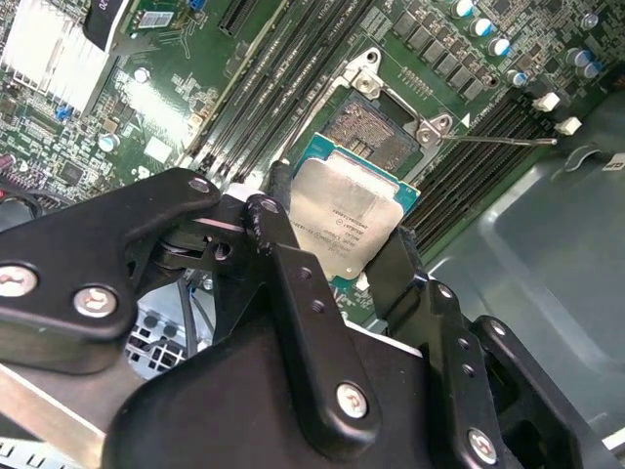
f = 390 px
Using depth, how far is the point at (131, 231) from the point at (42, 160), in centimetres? about 20.6 cm
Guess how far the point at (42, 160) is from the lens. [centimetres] about 23.3 cm
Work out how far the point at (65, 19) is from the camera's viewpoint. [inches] about 7.5 in
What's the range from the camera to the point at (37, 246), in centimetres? about 6.3 cm
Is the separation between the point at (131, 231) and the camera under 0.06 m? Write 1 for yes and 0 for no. 0
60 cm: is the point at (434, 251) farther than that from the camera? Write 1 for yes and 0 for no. 0
